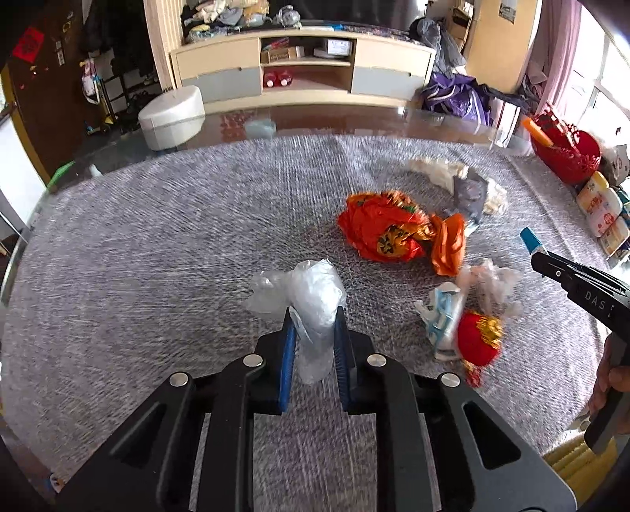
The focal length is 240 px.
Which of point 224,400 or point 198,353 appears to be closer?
point 224,400

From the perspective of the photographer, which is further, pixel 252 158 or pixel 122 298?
pixel 252 158

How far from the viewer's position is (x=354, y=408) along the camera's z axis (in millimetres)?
63

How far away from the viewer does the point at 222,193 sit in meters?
0.214

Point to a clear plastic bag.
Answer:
(311, 303)

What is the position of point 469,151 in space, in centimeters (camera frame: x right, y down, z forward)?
(23.8, -15.8, 29.4)

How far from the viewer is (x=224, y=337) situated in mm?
142

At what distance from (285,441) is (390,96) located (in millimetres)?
1573

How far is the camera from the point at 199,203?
8.12 inches

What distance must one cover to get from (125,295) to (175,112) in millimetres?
966

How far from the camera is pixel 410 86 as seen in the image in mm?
1120

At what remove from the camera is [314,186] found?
0.222m

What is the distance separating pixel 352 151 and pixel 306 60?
1.222 meters

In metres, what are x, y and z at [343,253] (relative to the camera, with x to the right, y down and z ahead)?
(0.021, 0.000, 0.182)

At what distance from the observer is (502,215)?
0.722 feet

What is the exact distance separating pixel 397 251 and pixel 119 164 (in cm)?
41.2

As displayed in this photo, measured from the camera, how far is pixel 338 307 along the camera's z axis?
123 mm

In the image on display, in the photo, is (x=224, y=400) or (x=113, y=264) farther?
(x=113, y=264)
